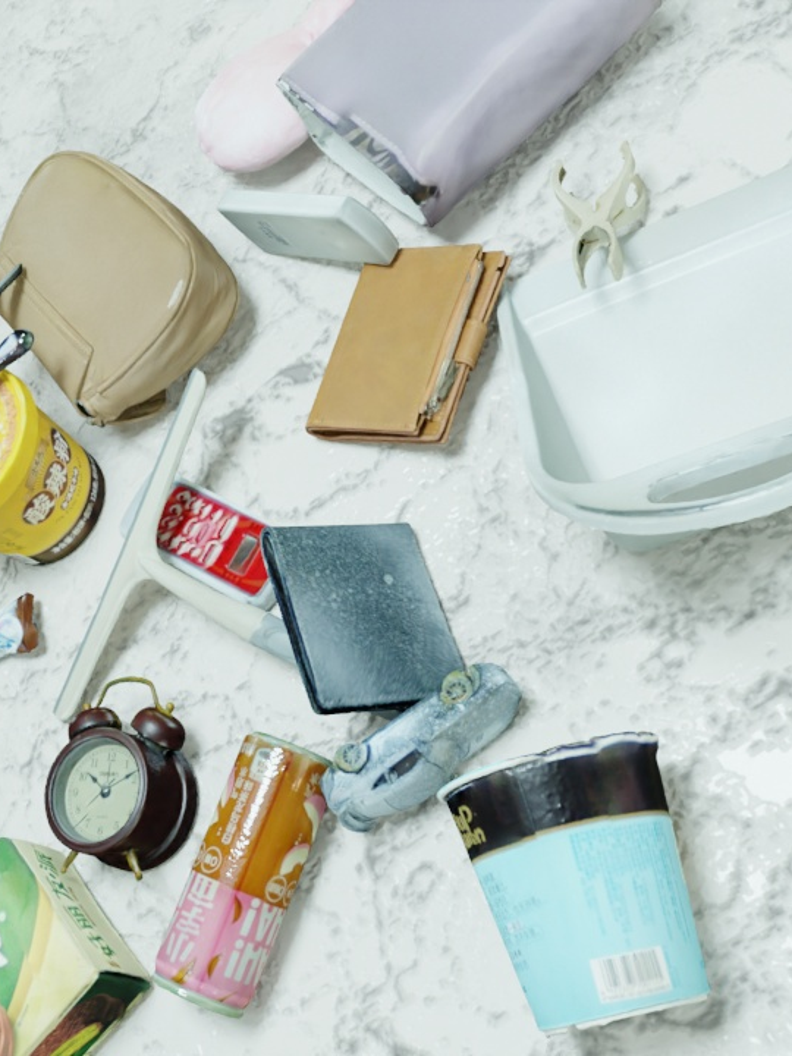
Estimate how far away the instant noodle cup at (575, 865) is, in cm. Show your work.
Edge pixels: (544, 751), (604, 1025)
Real size across the line of sight ≈ 13.2 cm
Apparent size = √((604 − 544)² + (1025 − 751)²) = 280 px
Focal length ≈ 1350 px
Distance from the camera = focal length × real size ÷ apparent size = 1350 × 13.2 ÷ 280 = 63.6 cm
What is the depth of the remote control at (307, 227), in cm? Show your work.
Edge pixels: (225, 218), (394, 234)
Real size across the line of sight ≈ 11.1 cm
Apparent size = √((394 − 225)² + (234 − 218)²) = 170 px
Distance from the camera = focal length × real size ÷ apparent size = 1350 × 11.1 ÷ 170 = 88.1 cm
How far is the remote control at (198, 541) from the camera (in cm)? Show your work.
Edge pixels: (124, 517), (274, 603)
Real size across the line of sight ≈ 11.2 cm
Apparent size = √((274 − 124)² + (603 − 517)²) = 173 px
Distance from the camera = focal length × real size ÷ apparent size = 1350 × 11.2 ÷ 173 = 87.4 cm
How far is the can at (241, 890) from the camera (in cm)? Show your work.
Edge pixels: (297, 746), (194, 1003)
Real size across the line of sight ≈ 15.3 cm
Apparent size = √((297 − 194)² + (1003 − 746)²) = 277 px
Distance from the camera = focal length × real size ÷ apparent size = 1350 × 15.3 ÷ 277 = 74.6 cm
